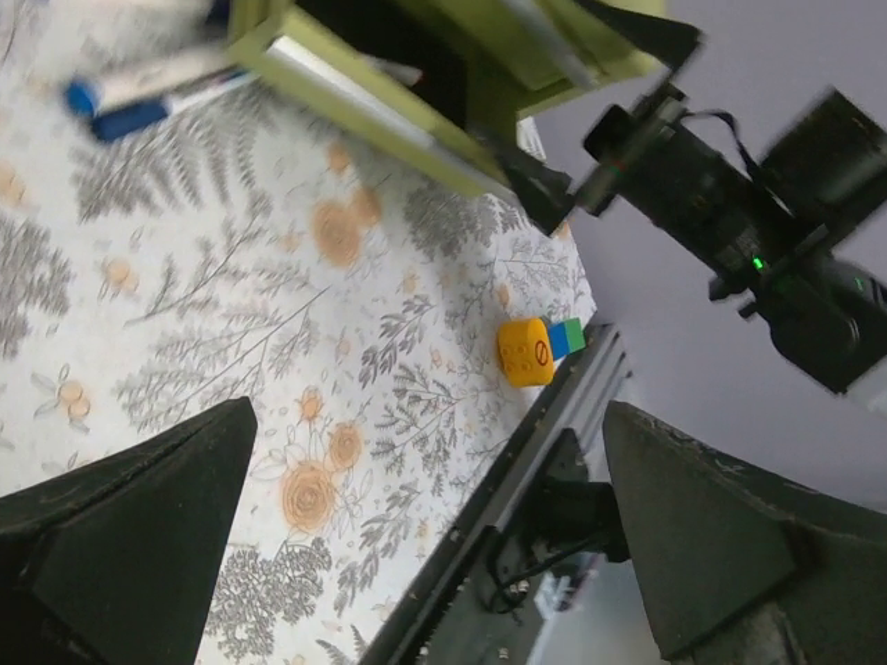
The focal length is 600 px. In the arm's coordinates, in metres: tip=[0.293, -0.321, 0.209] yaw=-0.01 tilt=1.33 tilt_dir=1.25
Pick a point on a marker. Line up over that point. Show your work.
Marker: pixel (143, 114)
Going straight down, the gripper lands at: (96, 462)
Gap right in the picture ≈ -0.013 m, after correcting for the viewing angle (in raw pixels, the point is right of the landing spot)
Gap up in the picture ≈ 0.170 m
Picture right, in the arm's axes = (cos(yaw), sin(yaw)) = (cos(-0.01), sin(-0.01)) = (1.000, -0.010)
Picture up, in the arm's axes = (-sin(yaw), cos(yaw)) = (0.010, 1.000)
Move = gap right × picture right + gap up × picture up = -0.013 × (1.000, -0.010) + 0.170 × (0.010, 1.000) = (-0.011, 0.170) m
Target = tip + move = (0.293, -0.321) + (-0.011, 0.170) = (0.282, -0.151) m
Distance to move = √((-0.011)² + 0.170²) = 0.170 m
Lined up already (within 0.02 m)? 0.170 ≥ 0.02, so no
